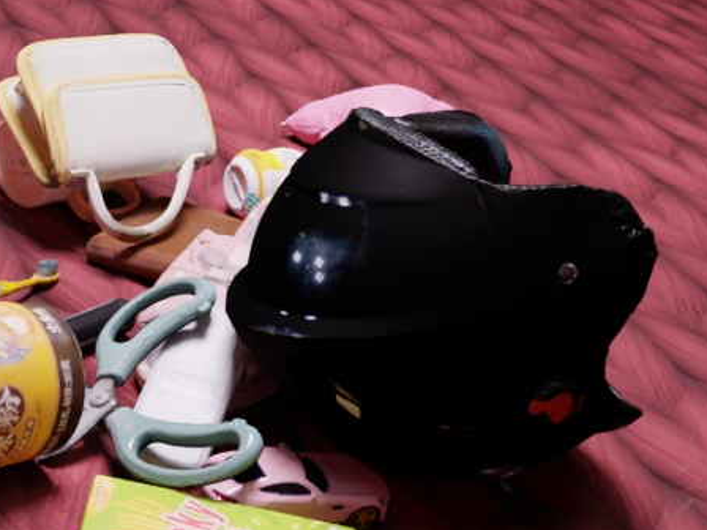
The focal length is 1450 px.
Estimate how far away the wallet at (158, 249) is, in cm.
115.8
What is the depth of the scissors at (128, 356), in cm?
90.4
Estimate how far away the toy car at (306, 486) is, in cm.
87.8
